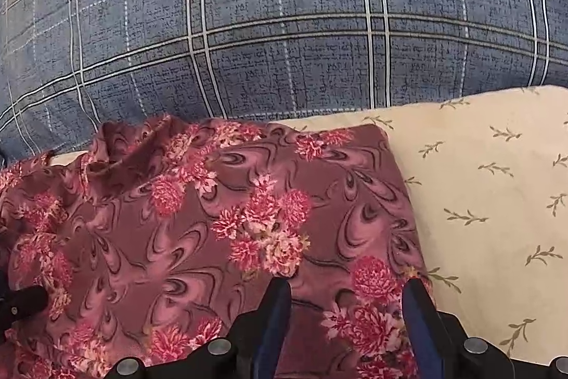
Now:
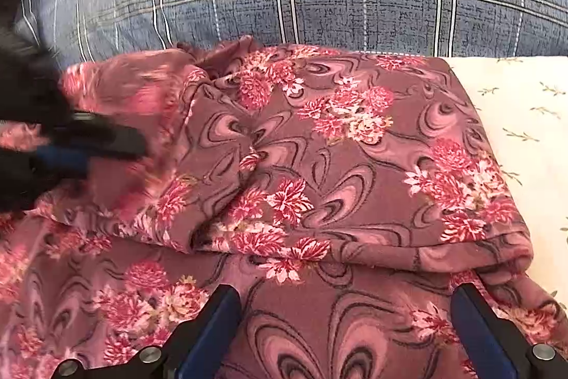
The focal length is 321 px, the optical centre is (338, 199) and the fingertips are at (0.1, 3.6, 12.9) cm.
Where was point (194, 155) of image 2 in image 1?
[114, 289]
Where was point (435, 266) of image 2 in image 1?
out of view
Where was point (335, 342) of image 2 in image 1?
out of view
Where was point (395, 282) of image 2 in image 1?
out of view
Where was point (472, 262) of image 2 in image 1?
out of view
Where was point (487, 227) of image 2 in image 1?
out of view
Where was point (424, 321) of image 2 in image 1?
out of view
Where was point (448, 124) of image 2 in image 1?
[372, 235]
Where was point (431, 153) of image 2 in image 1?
[351, 282]
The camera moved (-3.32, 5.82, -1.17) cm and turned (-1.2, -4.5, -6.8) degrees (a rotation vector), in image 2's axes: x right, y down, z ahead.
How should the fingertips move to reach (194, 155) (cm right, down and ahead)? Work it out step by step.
In image 1: (114, 289)
Lens distortion: too large to triangulate
Depth: about 15.8 cm
Right of the camera: about -7.7 cm
Down from the camera: about -2.4 cm
From the fingertips = (right, down, depth) - fingertips = (-7.7, -2.4, 15.8) - (0.1, 3.6, 12.9) = (-7.8, -6.0, 2.9) cm
Between the fingers? no
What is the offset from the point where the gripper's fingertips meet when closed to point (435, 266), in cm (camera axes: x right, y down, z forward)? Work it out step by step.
In image 1: out of view, so can't triangulate
Depth: about 11.8 cm
Right of the camera: about 3.7 cm
Down from the camera: about 2.6 cm
From the fingertips = (right, down, depth) - fingertips = (3.7, 2.6, 11.8) - (0.1, 3.6, 12.9) = (3.6, -1.0, -1.1) cm
Between the fingers? maybe
